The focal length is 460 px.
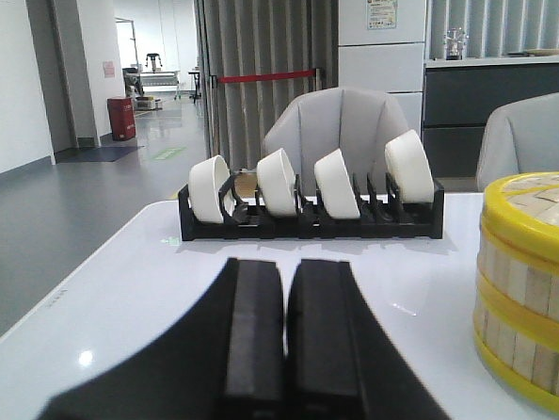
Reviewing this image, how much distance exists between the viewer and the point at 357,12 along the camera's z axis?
9.681 ft

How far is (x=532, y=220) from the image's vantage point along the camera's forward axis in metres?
0.353

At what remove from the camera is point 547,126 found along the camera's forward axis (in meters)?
1.020

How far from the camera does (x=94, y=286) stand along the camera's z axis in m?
0.599

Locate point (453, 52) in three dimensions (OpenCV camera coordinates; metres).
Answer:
(1.120, -1.017, 2.935)

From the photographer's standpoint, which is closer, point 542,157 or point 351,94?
point 542,157

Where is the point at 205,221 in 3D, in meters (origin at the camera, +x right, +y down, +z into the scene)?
(-0.116, 0.018, 0.728)

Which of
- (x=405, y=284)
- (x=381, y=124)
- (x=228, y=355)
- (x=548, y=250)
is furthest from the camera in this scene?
(x=381, y=124)

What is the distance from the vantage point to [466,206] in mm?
819

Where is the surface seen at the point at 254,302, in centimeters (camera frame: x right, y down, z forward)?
(-0.5, 2.0, 10.0)

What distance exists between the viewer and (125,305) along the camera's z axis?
1.800 feet

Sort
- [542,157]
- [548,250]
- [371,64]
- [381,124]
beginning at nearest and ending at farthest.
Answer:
1. [548,250]
2. [542,157]
3. [381,124]
4. [371,64]

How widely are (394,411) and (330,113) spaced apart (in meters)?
1.500

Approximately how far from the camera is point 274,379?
0.081 metres

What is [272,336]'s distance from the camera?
3.59 inches

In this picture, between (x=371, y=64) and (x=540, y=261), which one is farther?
(x=371, y=64)

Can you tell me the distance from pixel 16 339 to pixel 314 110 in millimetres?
1194

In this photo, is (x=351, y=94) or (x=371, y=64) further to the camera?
(x=371, y=64)

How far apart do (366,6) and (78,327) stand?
2.917 m

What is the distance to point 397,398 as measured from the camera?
0.075 m

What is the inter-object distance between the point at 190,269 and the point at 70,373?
0.220 m

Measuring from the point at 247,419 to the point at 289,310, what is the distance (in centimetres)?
3.2
